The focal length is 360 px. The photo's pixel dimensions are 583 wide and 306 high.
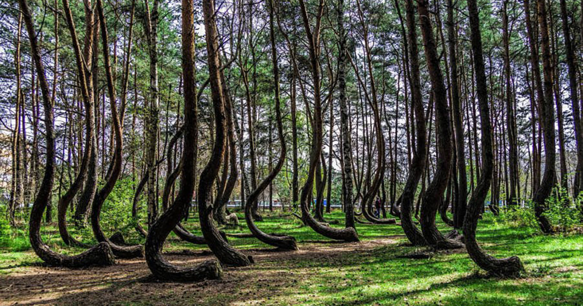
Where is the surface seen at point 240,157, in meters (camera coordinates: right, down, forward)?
(-2.93, 0.24, 20.81)

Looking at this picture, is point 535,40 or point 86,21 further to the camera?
point 535,40

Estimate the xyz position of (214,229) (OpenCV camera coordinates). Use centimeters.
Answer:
(-161, 161, 758)

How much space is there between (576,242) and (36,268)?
40.1ft

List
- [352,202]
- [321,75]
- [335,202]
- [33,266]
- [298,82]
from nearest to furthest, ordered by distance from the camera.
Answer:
[33,266]
[352,202]
[321,75]
[298,82]
[335,202]

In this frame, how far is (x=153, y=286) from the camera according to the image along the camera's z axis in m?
6.01

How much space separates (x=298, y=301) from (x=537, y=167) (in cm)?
1501

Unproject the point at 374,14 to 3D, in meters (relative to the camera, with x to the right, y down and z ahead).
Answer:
(4.45, -7.42, 19.38)

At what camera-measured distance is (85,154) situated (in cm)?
932

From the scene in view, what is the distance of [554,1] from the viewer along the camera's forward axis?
56.0 feet

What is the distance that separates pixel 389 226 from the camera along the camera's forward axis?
59.7ft

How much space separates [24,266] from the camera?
25.7 feet

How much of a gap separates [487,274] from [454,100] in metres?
8.42

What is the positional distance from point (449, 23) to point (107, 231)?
458 inches

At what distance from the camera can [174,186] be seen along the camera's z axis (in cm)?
2095

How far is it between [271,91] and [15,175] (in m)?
13.3

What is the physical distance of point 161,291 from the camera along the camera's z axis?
5.68m

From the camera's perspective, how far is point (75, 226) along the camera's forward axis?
1205cm

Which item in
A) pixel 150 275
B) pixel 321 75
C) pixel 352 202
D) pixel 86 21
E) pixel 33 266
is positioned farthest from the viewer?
pixel 321 75

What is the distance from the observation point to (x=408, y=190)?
9664 mm

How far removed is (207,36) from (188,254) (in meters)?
5.86

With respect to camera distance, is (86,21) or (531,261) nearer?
(531,261)
